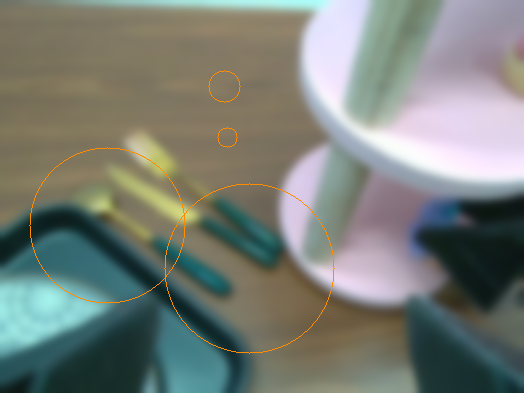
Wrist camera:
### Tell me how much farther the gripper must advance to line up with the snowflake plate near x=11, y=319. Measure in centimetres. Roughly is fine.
9 centimetres.

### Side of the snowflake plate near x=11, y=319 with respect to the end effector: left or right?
Left.

